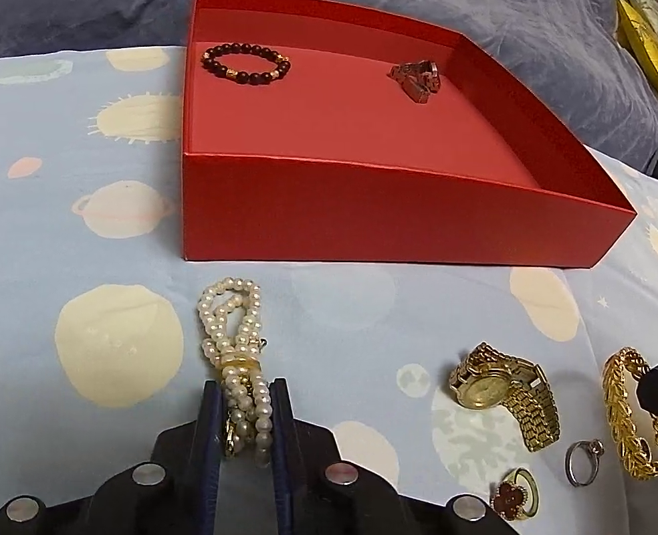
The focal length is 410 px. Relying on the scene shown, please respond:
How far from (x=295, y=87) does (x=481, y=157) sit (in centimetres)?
13.7

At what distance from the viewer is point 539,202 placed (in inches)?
6.52

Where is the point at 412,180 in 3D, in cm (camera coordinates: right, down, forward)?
(3.0, -3.0, 14.2)

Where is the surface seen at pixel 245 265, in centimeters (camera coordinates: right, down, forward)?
(-3.2, -0.1, 15.8)

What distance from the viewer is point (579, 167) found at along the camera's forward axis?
233mm

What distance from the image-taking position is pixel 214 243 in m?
0.147

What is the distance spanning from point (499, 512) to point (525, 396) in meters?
0.047

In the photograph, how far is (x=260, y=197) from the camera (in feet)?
0.440

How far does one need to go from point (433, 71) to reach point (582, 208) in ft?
0.646

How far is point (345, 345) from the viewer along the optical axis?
0.148 metres

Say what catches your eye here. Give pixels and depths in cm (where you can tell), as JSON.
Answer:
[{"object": "silver ring", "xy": [583, 461]}, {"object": "reddish watch", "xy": [414, 79], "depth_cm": 31.4}, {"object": "dark beaded bracelet", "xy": [247, 63]}, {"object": "red box", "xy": [381, 219], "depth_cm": 15.5}, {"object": "pearl bracelet", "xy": [237, 346]}, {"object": "red clover ring", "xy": [518, 496]}]

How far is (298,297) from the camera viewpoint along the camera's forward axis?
0.509 feet

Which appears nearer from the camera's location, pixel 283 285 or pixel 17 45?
pixel 283 285

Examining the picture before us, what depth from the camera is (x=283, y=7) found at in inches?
11.29

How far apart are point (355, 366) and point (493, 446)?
0.063 meters

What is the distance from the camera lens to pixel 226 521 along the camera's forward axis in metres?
0.098

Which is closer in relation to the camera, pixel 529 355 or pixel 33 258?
pixel 33 258

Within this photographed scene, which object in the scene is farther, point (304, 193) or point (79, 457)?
point (304, 193)
